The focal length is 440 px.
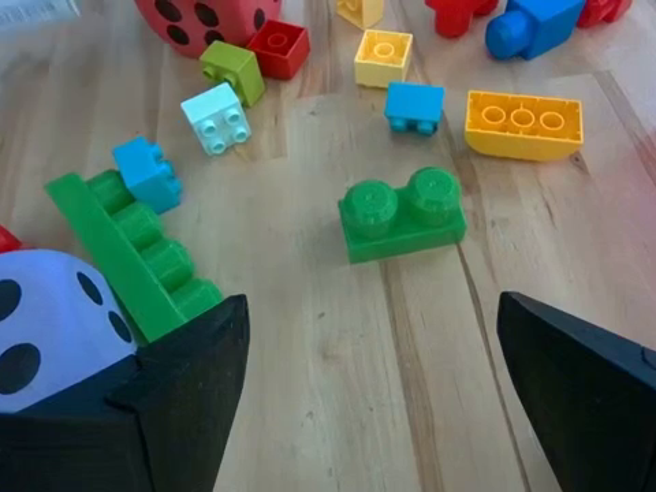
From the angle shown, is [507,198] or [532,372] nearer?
[532,372]

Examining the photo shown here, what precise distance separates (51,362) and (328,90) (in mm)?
231

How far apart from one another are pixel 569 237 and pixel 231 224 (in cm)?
18.9

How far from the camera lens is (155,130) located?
30.6 centimetres

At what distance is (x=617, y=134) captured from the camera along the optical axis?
26.3cm

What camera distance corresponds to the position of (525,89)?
0.287 metres

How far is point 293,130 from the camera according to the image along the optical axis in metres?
0.292

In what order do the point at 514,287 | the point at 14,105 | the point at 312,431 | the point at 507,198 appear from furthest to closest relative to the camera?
the point at 14,105, the point at 507,198, the point at 514,287, the point at 312,431

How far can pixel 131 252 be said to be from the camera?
8.87 inches

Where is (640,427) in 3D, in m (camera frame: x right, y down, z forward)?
(0.045, 0.026, 0.062)

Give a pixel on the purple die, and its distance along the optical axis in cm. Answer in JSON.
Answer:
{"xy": [2, 335], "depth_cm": 15.9}

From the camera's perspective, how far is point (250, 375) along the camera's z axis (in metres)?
0.222

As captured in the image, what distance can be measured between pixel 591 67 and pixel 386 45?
0.455 ft

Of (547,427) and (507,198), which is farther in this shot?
(507,198)

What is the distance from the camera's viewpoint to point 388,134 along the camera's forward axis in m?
0.282

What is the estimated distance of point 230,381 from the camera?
3.59 inches

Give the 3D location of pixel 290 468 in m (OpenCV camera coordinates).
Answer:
(-0.017, 0.100, 0.201)

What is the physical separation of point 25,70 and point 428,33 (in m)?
0.311

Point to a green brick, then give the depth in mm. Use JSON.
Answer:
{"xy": [402, 216], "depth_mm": 225}
